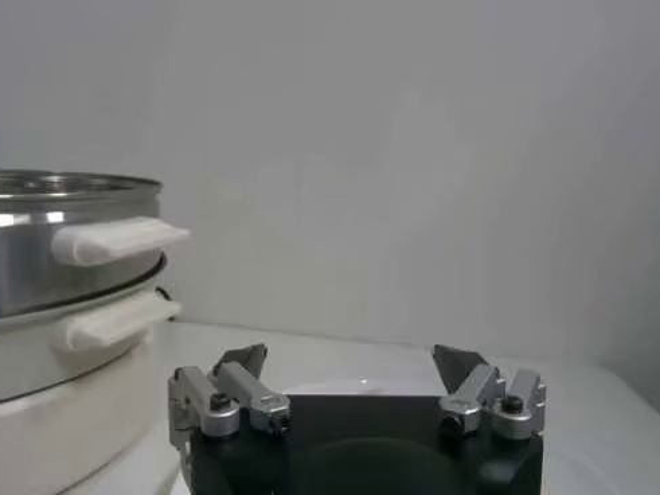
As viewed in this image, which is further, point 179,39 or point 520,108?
point 179,39

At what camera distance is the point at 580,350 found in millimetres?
577

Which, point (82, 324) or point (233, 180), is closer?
point (82, 324)

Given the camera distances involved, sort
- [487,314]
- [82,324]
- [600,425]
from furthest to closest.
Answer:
[487,314], [600,425], [82,324]

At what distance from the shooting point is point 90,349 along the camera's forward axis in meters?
0.309

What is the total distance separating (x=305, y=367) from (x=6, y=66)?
23.99 inches

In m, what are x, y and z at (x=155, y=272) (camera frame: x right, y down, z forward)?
(-0.147, 0.021, 0.369)

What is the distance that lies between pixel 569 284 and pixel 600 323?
67 mm

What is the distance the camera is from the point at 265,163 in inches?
23.48

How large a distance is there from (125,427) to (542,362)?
0.506m

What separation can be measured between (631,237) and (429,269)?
0.816 ft

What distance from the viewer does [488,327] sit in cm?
59.0

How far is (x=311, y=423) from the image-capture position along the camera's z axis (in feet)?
0.496

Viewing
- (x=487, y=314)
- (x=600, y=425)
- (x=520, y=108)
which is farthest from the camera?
(x=487, y=314)

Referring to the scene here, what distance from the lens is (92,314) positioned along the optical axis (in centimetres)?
29.3

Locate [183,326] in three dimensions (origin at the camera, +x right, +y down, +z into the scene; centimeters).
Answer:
(-21.2, 11.4, 63.6)

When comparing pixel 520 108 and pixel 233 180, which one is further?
pixel 233 180

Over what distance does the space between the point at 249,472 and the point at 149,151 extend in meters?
0.581

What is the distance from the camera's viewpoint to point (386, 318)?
60.9 centimetres

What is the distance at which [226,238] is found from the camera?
2.050 feet

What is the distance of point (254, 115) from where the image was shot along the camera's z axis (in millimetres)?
587

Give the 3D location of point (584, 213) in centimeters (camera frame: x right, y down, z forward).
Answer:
(31.6, -4.3, 54.4)

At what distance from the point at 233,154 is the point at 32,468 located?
0.422 meters
